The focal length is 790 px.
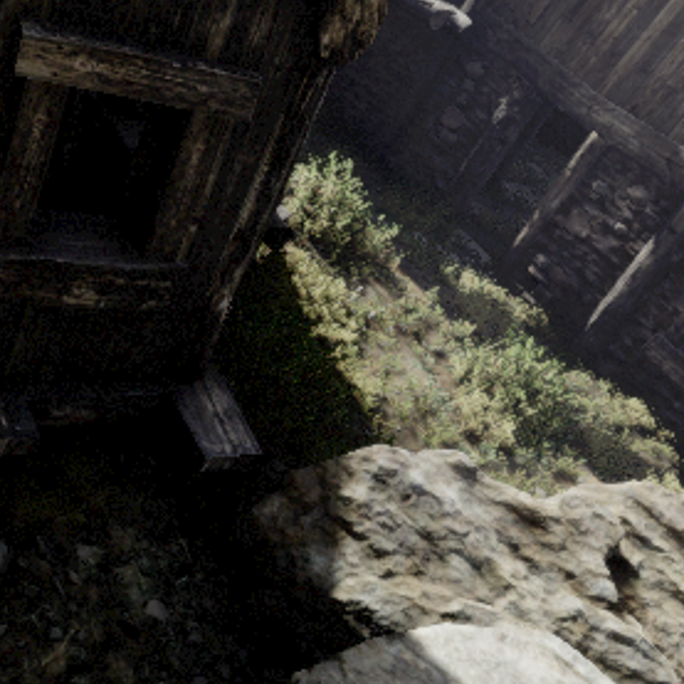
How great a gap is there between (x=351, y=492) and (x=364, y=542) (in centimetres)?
31

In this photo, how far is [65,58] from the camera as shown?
11.0 ft

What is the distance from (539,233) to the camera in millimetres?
11771

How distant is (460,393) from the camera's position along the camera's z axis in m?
8.30

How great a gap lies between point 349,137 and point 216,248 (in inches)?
391

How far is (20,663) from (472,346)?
6.98 meters

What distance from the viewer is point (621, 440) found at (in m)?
9.56

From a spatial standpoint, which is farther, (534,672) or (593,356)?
(593,356)

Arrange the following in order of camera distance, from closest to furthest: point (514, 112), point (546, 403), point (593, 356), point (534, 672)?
point (534, 672) → point (546, 403) → point (593, 356) → point (514, 112)

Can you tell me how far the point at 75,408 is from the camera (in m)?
4.77

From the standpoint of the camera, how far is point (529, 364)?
8.74 m

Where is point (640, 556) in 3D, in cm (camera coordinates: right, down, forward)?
(187, 141, 544)

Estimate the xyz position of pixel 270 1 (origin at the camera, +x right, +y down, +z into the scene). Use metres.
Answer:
(-0.38, -1.66, 3.98)

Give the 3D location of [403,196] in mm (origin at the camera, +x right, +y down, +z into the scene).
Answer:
(795, -2088, 12025)

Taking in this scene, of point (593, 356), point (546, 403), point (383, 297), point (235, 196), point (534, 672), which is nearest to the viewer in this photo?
point (534, 672)

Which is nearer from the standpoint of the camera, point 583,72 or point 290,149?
point 290,149

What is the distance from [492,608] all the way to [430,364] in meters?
4.41

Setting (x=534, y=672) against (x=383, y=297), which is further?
(x=383, y=297)

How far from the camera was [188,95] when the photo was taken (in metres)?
3.88

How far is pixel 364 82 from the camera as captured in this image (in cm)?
1436

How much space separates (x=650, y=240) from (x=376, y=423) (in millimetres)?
5163

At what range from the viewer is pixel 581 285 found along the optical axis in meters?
11.3

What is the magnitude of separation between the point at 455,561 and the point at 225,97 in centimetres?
296
